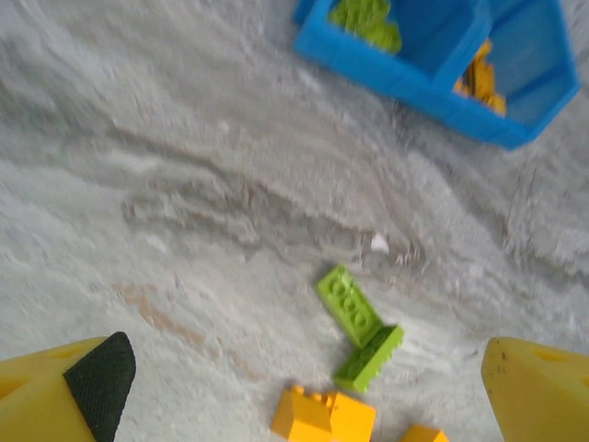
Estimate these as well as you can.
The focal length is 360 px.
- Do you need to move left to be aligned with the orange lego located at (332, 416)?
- no
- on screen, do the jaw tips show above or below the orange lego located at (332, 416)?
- In the frame, the jaw tips are above the orange lego located at (332, 416).
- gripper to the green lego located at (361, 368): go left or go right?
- Going by the photo, right.
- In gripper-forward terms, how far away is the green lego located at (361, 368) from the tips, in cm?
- I'd say 13.3 cm.
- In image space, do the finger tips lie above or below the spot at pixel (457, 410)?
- The finger tips appear above the spot at pixel (457, 410) in the image.
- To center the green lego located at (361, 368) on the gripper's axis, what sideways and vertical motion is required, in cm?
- The gripper should go 4.5 cm to the right and 15.0 cm down.
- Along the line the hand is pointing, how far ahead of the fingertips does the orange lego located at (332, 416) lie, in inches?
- Roughly 4.2 in.
